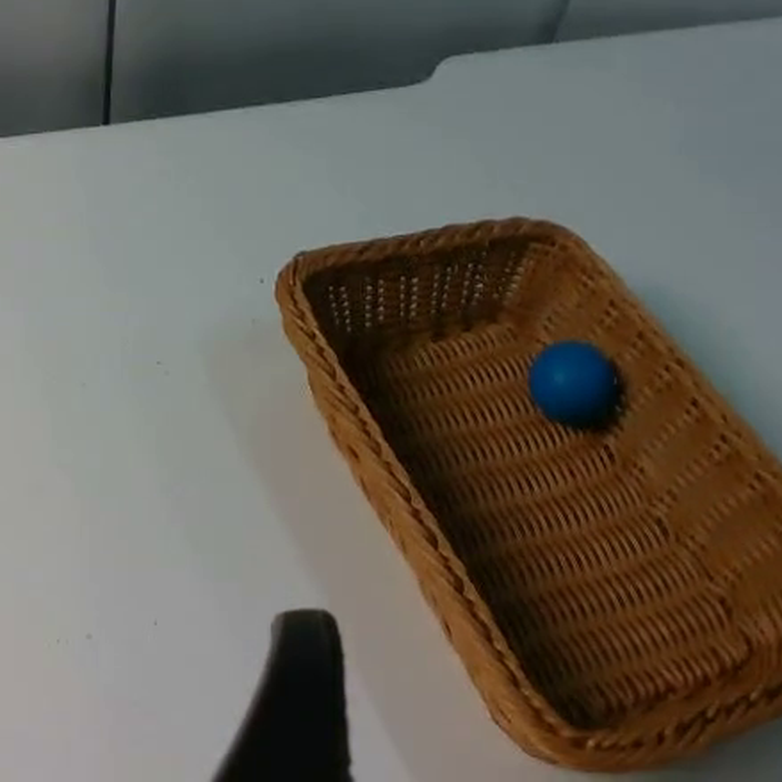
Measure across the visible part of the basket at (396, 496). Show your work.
Physical size ≈ 29.7 cm
Edges: (436, 231), (725, 737)
Size in the image = √((725 − 436)² + (737 − 231)²) = 583 px
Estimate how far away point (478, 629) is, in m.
0.45
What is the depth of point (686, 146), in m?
0.83
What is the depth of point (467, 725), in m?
0.49
